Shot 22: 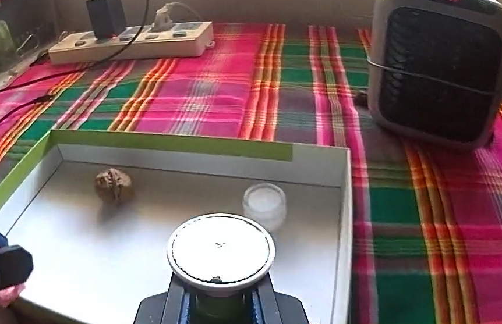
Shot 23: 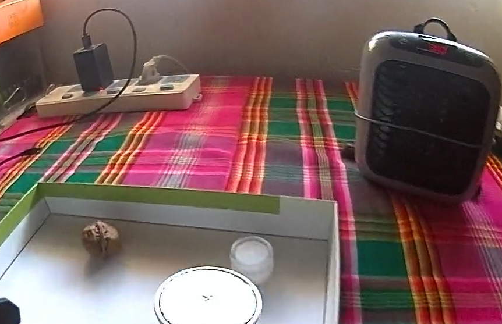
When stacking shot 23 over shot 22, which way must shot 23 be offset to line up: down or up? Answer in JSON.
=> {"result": "up"}
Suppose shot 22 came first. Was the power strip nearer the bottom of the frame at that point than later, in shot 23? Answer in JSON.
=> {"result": "no"}
